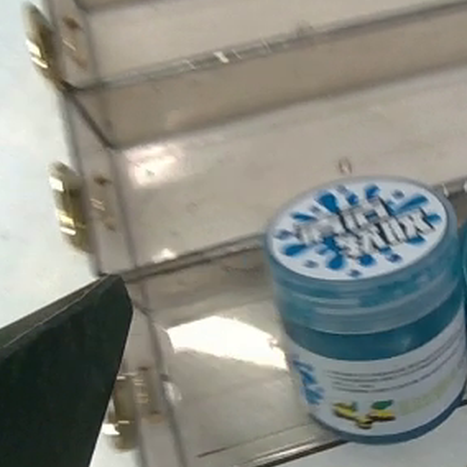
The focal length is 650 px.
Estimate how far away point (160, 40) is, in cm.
33.1
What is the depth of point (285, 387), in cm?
28.6
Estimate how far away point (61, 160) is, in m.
0.312
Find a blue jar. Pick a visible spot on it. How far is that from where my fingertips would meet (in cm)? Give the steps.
Where the fingertips would meet: pixel (298, 296), depth ~ 14.9 cm
Blue jar: pixel (364, 249), depth ~ 19.9 cm
Forward = object depth - fingertip depth = 19.9 - 14.9 = 5.0 cm
Right of the fingertips ~ 1.8 cm
Down from the fingertips ~ -0.9 cm
Total distance = sqrt(forward**2 + right**2 + down**2) = sqrt(5.0**2 + 1.8**2 + (-0.9)**2) = 5.4 cm
